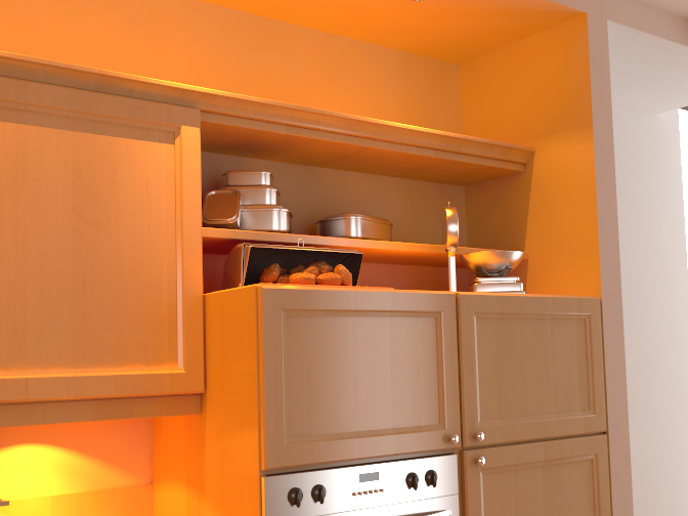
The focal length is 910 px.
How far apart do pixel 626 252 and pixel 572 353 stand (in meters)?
1.29

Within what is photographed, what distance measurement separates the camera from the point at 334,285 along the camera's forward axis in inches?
91.1

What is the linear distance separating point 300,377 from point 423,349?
14.9 inches

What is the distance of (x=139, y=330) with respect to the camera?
2185 mm

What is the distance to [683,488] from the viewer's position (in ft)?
12.6

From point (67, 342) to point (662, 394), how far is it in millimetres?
2694

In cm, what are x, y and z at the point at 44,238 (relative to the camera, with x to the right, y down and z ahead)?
(-67, -4, 209)

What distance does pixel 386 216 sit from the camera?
3.07 metres

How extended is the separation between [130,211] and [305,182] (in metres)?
0.80

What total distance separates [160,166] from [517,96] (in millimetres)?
1370

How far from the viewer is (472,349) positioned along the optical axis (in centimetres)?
241

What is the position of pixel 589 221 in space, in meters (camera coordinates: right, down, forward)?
(0.77, -0.11, 2.81)

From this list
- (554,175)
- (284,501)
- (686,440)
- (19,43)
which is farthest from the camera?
(686,440)

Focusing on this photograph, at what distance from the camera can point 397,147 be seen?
2737 millimetres

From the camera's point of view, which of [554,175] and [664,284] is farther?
[664,284]

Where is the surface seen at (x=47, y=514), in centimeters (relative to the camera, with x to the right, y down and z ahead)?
(-74, 65, 233)

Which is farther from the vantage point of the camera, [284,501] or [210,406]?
[210,406]

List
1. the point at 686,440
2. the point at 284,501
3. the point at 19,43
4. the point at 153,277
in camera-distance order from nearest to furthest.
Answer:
the point at 284,501
the point at 153,277
the point at 19,43
the point at 686,440

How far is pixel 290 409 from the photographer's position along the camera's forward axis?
208 centimetres

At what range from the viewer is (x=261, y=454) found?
2.03 m

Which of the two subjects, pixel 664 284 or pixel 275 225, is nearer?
pixel 275 225

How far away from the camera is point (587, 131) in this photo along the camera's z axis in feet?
9.29

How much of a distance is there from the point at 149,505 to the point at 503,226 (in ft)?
4.83
